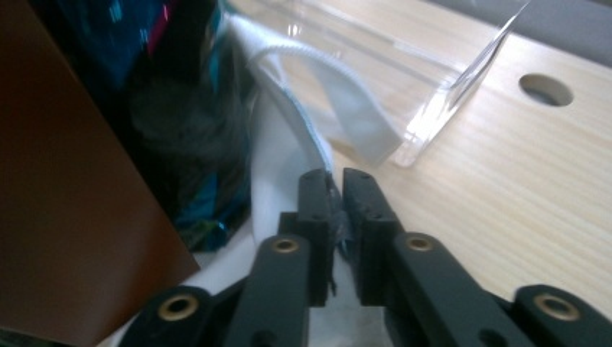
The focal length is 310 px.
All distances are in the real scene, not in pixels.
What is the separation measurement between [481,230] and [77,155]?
23.3cm

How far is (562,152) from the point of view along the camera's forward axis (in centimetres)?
26.2

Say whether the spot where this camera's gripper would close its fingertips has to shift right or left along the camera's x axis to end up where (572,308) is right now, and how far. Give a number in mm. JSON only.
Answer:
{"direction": "right", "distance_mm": 39}

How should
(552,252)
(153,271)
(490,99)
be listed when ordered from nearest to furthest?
(153,271)
(552,252)
(490,99)

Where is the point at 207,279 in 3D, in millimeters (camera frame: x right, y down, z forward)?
(-58, 62, 184)

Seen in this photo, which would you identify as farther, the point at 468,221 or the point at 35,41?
the point at 468,221

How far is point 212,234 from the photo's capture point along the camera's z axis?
0.610ft

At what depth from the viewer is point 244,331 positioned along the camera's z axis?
0.160ft

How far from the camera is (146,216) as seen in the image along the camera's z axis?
0.439 feet

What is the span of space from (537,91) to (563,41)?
172.9 cm

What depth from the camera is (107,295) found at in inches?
5.88

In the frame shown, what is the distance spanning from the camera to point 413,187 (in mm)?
237

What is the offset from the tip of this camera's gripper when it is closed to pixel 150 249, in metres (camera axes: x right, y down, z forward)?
(-0.083, 0.029, 0.037)

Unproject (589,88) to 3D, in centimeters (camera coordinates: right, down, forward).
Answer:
(28.5, -8.5, 31.3)

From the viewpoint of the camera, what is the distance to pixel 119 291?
153mm

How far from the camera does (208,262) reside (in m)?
0.191

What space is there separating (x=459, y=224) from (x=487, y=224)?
0.78 inches

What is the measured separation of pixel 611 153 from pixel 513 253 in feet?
0.491

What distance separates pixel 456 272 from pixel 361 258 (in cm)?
2.4

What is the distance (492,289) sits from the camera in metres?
0.194

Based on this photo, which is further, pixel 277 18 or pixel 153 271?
pixel 277 18

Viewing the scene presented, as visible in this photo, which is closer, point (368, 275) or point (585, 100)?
point (368, 275)

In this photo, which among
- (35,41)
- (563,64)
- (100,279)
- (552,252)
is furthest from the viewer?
(563,64)

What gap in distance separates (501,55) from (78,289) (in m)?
0.416

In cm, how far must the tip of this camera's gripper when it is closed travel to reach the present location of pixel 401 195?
13.6

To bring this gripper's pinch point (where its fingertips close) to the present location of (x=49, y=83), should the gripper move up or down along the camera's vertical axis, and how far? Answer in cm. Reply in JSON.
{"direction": "up", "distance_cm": 3.0}

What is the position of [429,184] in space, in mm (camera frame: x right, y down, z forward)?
(94, 8, 239)
